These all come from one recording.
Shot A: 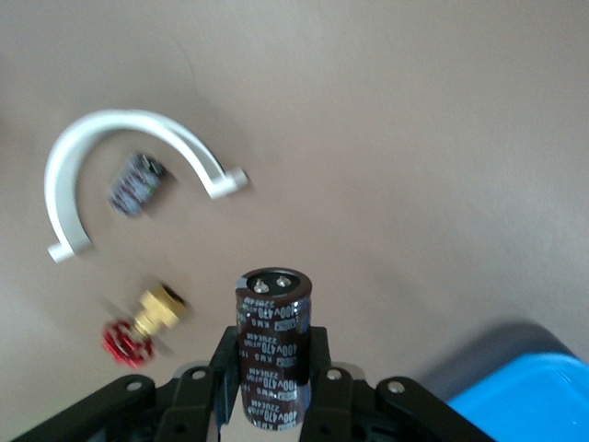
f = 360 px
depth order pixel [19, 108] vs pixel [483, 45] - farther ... Pixel [19, 108].
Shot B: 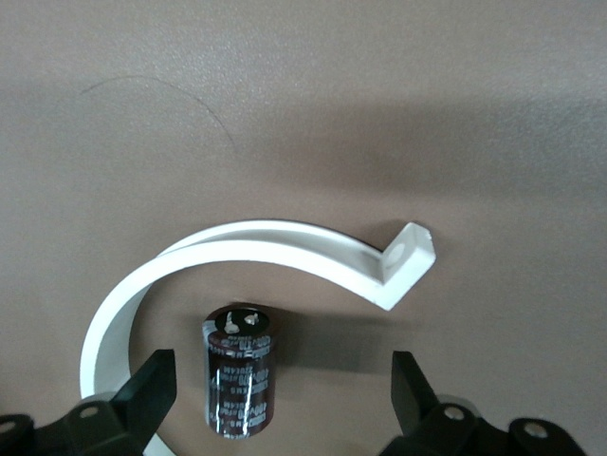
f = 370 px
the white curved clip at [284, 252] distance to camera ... 12cm.
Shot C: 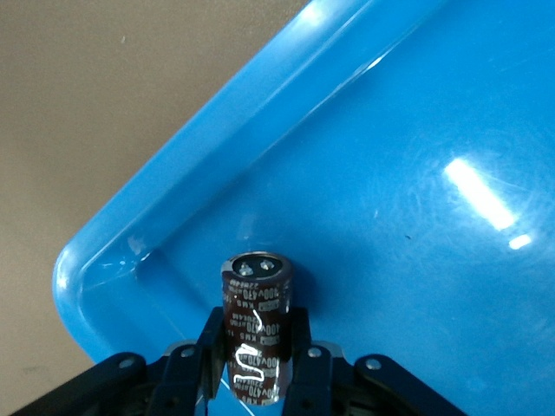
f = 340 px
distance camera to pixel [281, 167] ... 14cm.
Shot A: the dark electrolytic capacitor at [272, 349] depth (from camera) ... 13cm.
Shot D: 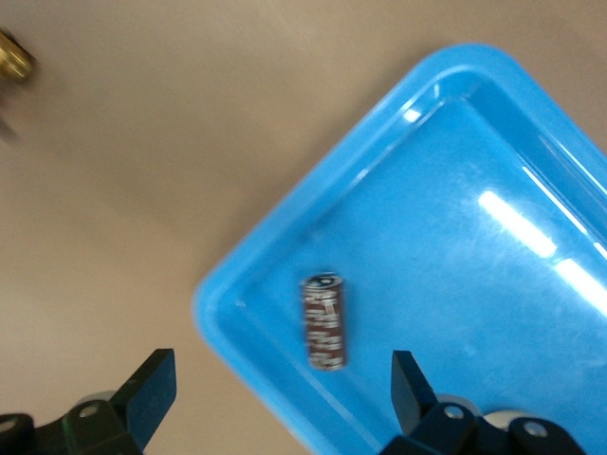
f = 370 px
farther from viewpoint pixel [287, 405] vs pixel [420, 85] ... Pixel [287, 405].
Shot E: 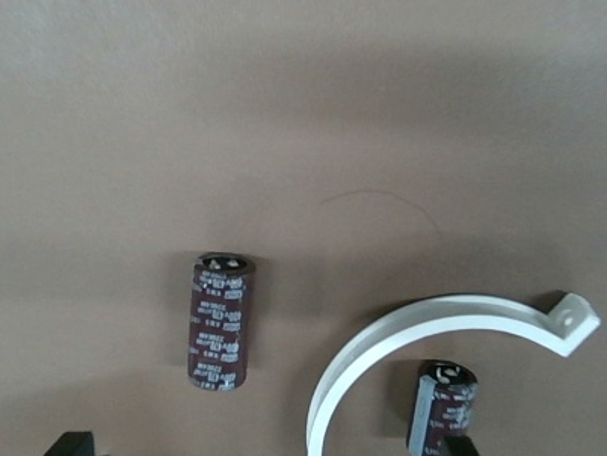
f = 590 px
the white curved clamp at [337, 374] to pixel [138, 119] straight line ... 16cm.
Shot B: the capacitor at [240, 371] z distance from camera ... 14cm.
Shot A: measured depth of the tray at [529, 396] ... 32cm.
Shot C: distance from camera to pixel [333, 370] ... 11cm.
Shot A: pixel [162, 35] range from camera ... 27cm.
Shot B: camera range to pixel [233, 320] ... 15cm.
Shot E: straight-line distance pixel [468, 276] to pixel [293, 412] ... 12cm.
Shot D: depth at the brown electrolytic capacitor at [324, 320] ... 24cm.
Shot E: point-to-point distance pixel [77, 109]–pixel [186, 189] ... 6cm.
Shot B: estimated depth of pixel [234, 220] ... 15cm.
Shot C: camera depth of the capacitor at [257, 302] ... 13cm.
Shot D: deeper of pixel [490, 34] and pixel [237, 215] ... Pixel [237, 215].
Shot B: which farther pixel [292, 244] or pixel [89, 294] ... Pixel [89, 294].
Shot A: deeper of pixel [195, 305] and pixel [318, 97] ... Pixel [195, 305].
